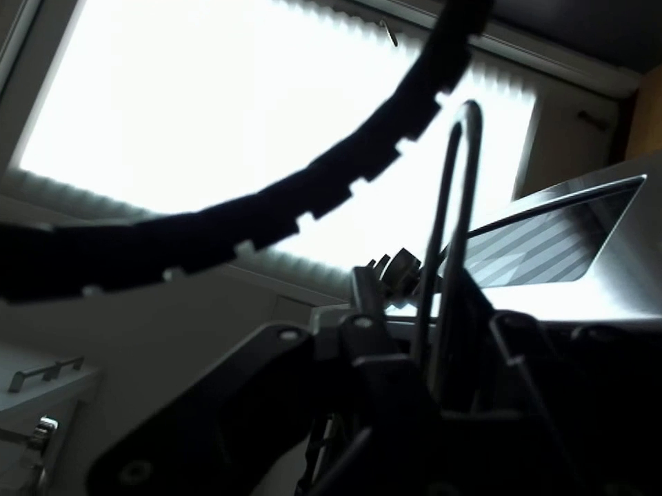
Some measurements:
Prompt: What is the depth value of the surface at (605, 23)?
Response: 1774 mm

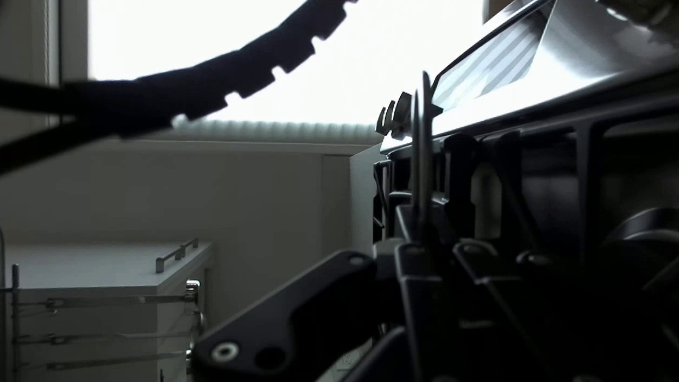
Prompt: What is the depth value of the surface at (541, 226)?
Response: 341 mm

